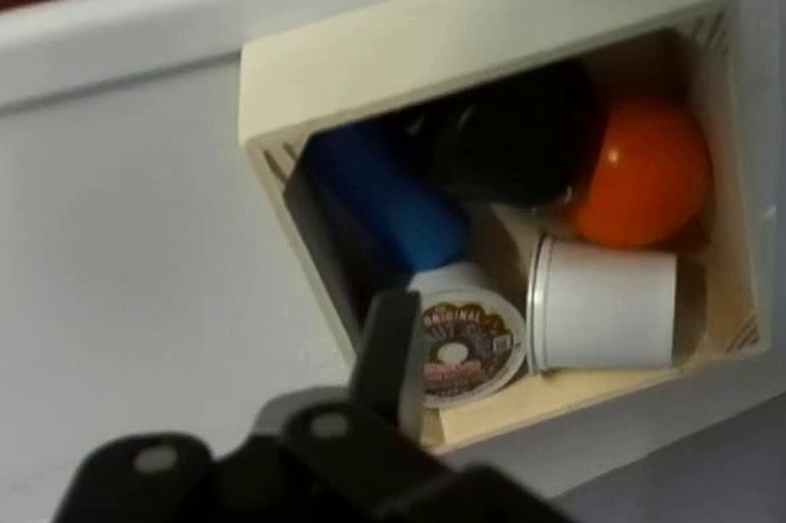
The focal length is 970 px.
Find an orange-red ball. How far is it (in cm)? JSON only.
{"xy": [639, 174], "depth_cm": 30.2}
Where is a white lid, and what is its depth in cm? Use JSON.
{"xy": [51, 254], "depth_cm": 31.3}
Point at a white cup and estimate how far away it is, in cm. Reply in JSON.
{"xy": [607, 305], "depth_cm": 30.5}
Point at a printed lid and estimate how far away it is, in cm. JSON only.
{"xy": [469, 347], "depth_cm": 31.3}
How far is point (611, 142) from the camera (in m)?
0.300
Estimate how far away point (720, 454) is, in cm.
59.1
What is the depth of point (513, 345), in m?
0.320
